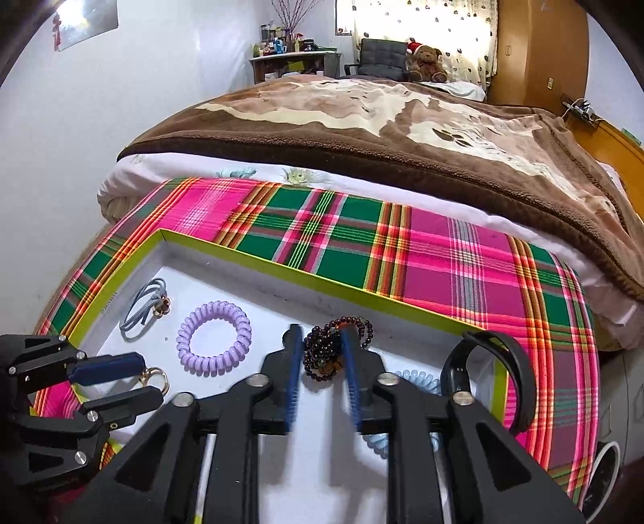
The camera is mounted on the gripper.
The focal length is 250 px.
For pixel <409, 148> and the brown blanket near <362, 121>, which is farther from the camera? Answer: the brown blanket near <362, 121>
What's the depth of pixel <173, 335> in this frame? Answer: approximately 15.2 centimeters
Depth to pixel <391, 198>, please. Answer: approximately 33.0 centimeters
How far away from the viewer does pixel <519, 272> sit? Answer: approximately 17.4 centimeters
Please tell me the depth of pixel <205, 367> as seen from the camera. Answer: approximately 13.3 centimeters
